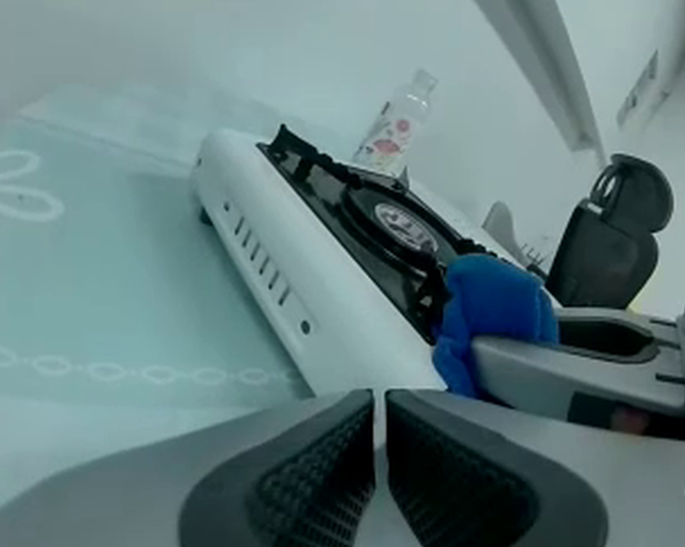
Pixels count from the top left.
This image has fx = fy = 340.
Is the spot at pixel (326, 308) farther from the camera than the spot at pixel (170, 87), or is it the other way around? the spot at pixel (170, 87)
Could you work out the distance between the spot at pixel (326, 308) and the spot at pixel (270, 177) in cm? about 11.0 centimetres
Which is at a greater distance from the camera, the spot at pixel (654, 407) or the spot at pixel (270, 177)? the spot at pixel (270, 177)
